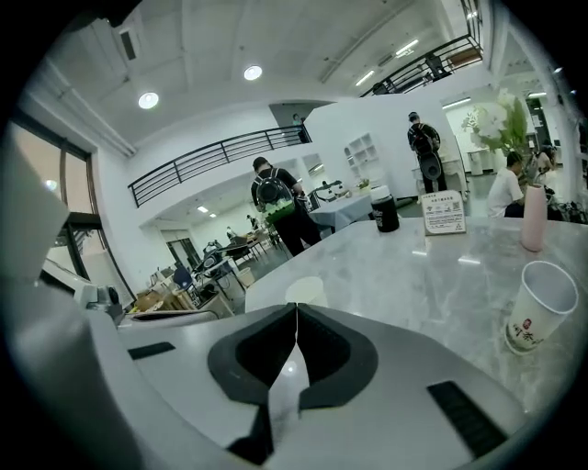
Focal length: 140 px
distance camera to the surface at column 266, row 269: 2.76 metres
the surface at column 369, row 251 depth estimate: 0.40 metres
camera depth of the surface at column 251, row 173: 3.71 metres
